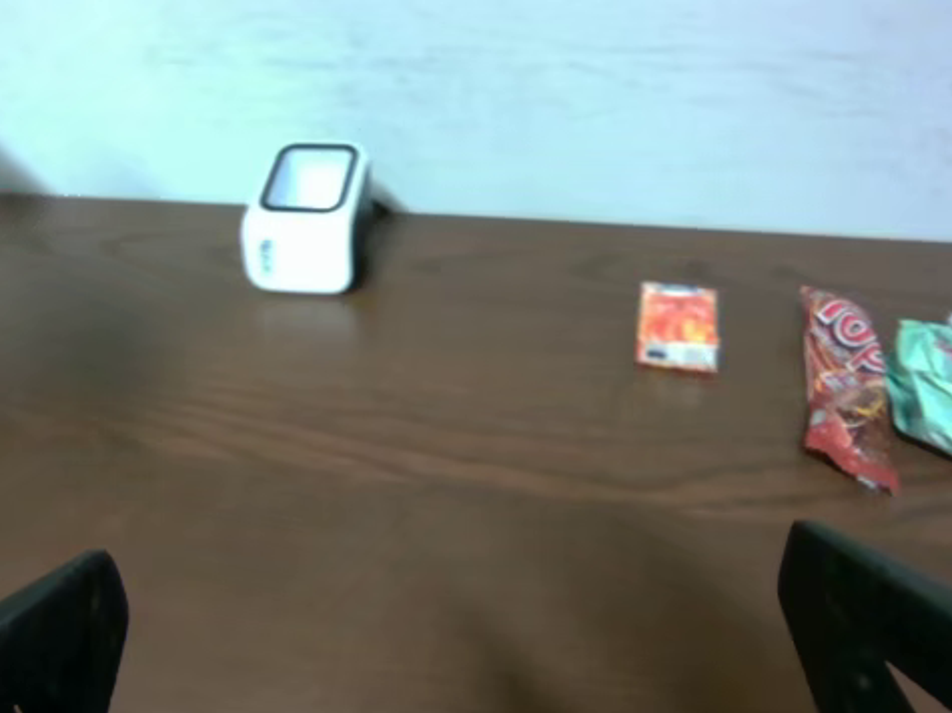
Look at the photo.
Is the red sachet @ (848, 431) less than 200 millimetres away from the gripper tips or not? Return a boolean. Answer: false
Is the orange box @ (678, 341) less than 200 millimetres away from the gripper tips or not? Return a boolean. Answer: false
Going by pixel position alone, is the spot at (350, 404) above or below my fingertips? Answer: above
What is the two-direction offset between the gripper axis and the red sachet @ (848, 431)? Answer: right by 227 millimetres, down by 115 millimetres
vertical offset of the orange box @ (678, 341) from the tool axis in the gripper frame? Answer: down by 98 millimetres
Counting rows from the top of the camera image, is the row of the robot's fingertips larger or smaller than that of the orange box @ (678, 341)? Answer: larger
